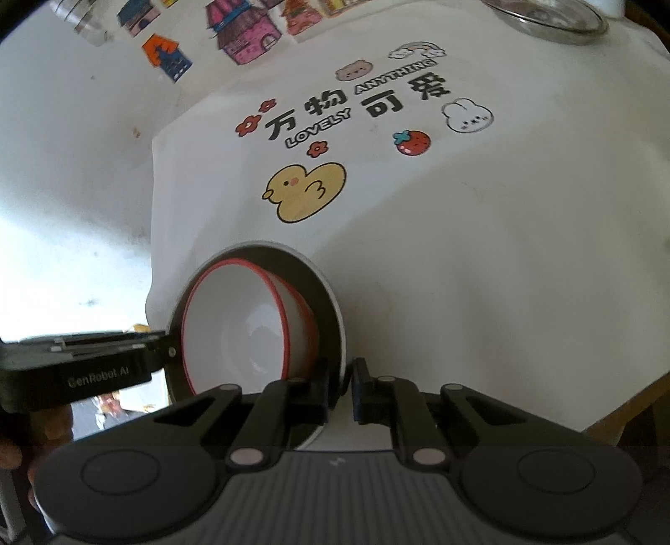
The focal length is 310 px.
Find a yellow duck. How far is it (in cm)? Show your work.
Position in the image: (301, 193)
Endpoints: (277, 208), (334, 162)
Apparent size = sqrt((334 - 277)^2 + (208 - 162)^2) = 73 px
Actual size ≈ 5.9 cm
Depth = focal length * actual size / apparent size = 310 * 5.9 / 73 = 25.1 cm
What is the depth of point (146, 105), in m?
0.32
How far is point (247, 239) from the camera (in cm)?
24.4
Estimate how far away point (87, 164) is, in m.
0.35
